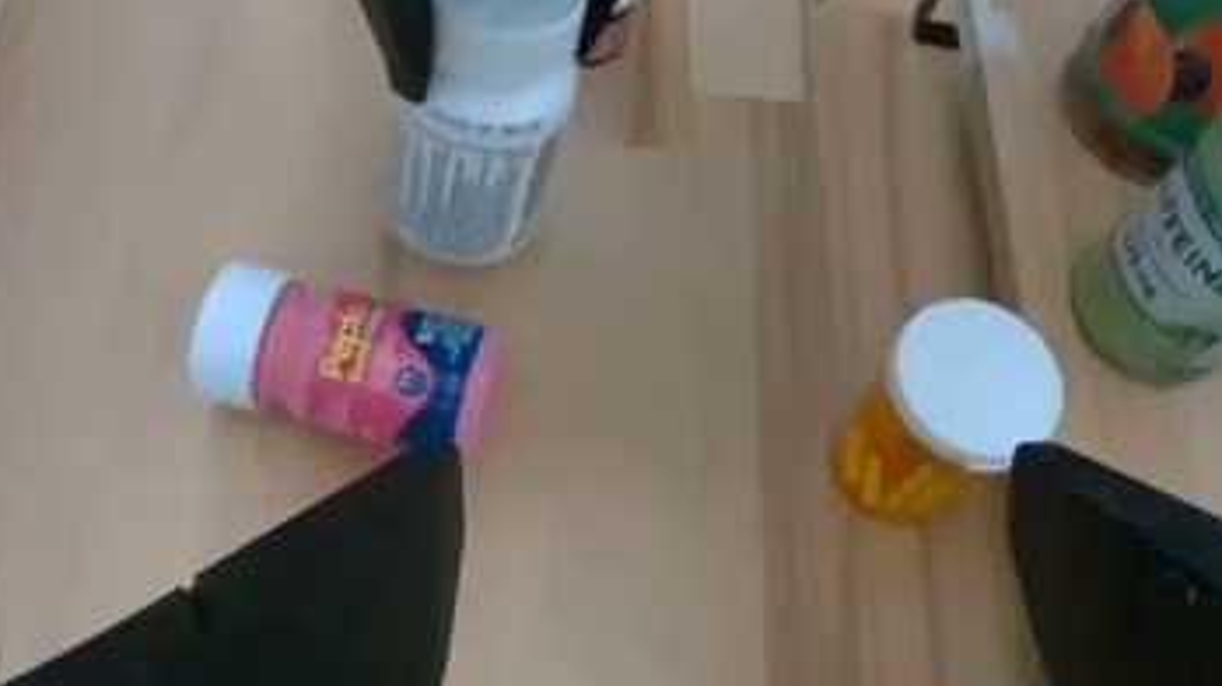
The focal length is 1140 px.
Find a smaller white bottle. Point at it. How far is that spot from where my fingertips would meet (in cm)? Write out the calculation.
Where the fingertips would meet: pixel (754, 484), depth ≈ 10.9 cm
Smaller white bottle: pixel (477, 138), depth ≈ 29.5 cm
Ahead = object depth − fingertip depth = 29.5 − 10.9 = 18.6 cm
Right of the fingertips ≈ -5.4 cm
Down from the fingertips ≈ -5.8 cm
Distance = √(ahead² + right² + down²) = √(18.6² + (-5.4)² + (-5.8)²) = 20.2 cm
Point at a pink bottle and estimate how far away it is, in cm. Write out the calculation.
Position in the image: (376, 369)
Edges: (194, 323), (493, 399)
Span in the image = √((493 − 194)² + (399 − 323)²) = 309 px
Physical span ≈ 7.9 cm
Depth = focal length × physical span / span in the image = 1140 × 7.9 / 309 = 29.1 cm
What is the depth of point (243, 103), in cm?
36.5
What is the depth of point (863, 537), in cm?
33.1
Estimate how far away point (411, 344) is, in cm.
29.5
